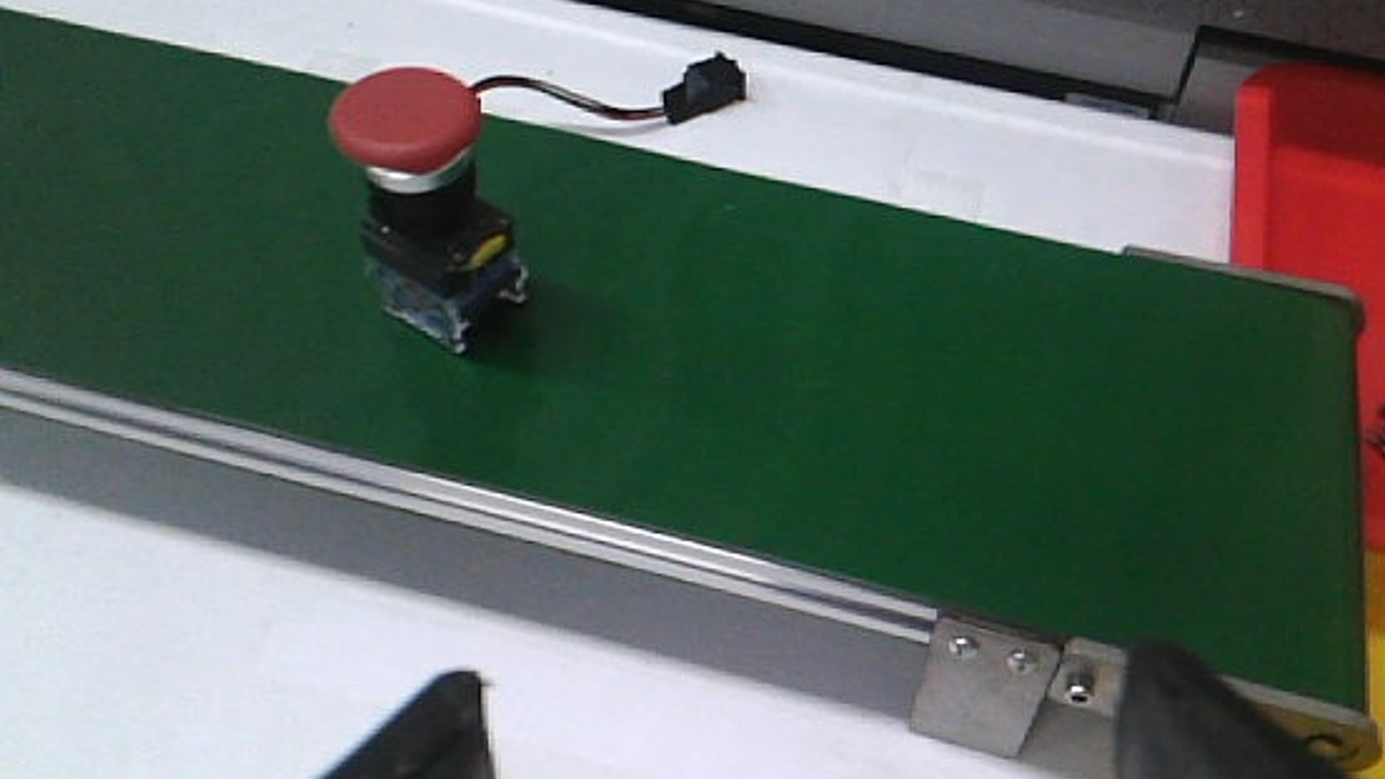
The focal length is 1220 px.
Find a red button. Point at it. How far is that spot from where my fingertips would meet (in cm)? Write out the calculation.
Where the fingertips would meet: pixel (816, 750), depth ≈ 11.7 cm
Red button: pixel (404, 118), depth ≈ 32.6 cm
Ahead = object depth - fingertip depth = 32.6 - 11.7 = 20.9 cm
Right of the fingertips ≈ -10.8 cm
Down from the fingertips ≈ -11.1 cm
Total distance = √(ahead² + right² + down²) = √(20.9² + (-10.8)² + (-11.1)²) = 26.0 cm
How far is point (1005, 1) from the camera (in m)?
0.55
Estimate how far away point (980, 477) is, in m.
0.35
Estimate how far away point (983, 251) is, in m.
0.41
